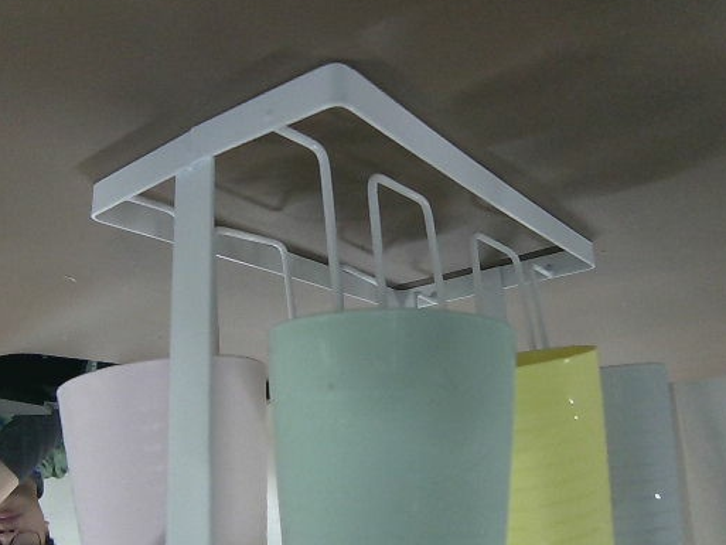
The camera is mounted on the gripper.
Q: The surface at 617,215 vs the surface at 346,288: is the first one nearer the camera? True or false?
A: true
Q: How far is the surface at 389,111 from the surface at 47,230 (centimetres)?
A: 18.6 cm
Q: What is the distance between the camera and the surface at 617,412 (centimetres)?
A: 27.8 cm
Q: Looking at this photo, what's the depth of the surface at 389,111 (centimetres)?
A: 21.4 cm
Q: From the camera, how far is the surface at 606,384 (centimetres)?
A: 28.1 cm
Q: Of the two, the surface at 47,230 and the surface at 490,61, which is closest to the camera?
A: the surface at 490,61
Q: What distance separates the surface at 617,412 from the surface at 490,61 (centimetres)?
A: 16.1 cm
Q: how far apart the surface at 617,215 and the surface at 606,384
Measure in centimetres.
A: 9.3 cm
